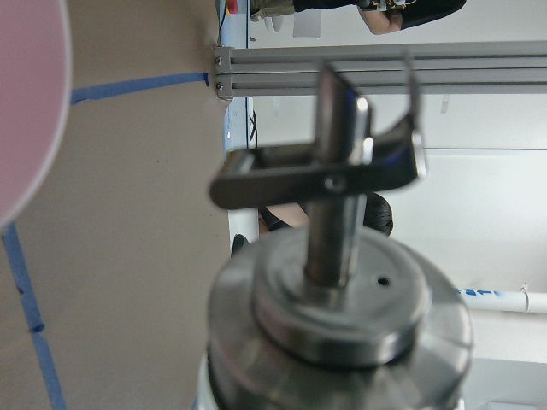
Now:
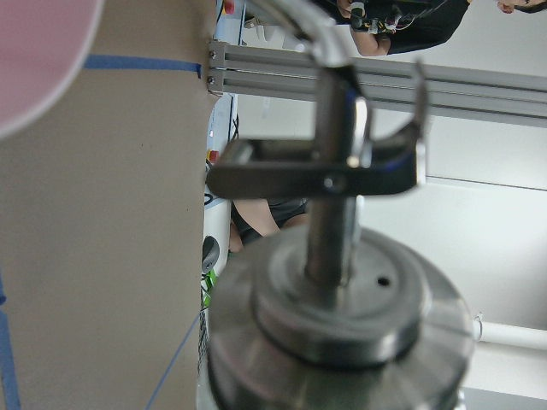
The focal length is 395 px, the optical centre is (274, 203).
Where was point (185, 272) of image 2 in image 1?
[215, 276]
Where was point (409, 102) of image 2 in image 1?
[421, 83]
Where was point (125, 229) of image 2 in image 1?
[150, 244]
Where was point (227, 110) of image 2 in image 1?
[242, 109]
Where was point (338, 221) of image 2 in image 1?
moved
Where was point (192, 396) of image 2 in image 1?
hidden
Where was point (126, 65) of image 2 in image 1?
[132, 88]
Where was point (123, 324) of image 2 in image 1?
[159, 333]
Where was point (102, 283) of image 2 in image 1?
[135, 297]
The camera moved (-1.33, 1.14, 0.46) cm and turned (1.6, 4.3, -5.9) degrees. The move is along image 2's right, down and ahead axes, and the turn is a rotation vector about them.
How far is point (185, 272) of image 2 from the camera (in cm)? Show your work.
Match in image 1: (215, 276)
Lens distortion: small
Without the rotation = (215, 276) rotated by (-1.6, -4.3, 5.9) degrees = (176, 280)
Shift in x = 176 - 185 = -9 px, too small to triangulate
Depth by eye ≈ 56.5 cm
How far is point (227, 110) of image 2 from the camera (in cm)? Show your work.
Match in image 1: (242, 109)
Lens distortion: small
Without the rotation = (242, 109) rotated by (-1.6, -4.3, 5.9) degrees = (222, 116)
Shift in y = 116 - 110 = 6 px, too small to triangulate
Depth by eye ≈ 100.8 cm
